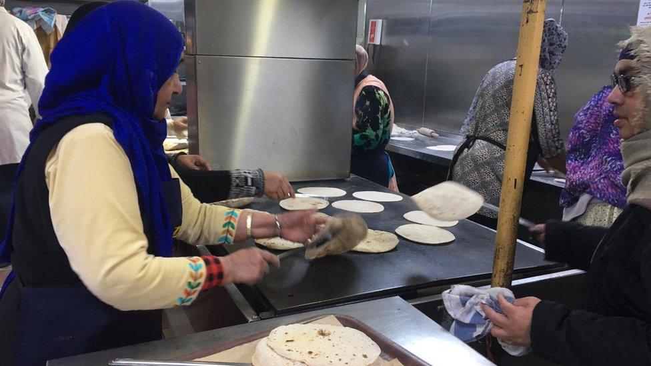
- Quick question, how long is the flatbread at (323, 345) in metres? Just the number.
= 0.23
- From where the camera stands, is the purple patterned scarf or the flatbread at (323, 345) closer?
= flatbread
- What depth does the camera see the embroidered sleeve cuff at (193, 281) at in metres? Just the number.
= 1.37
- Please report the distance between the lens and the metal griddle. [metres] Just the number.
= 1.87
- What is the true 3D distance from the purple patterned scarf at (595, 155) to the folded cloth at (475, 314) in metres? Just the number.
= 1.13
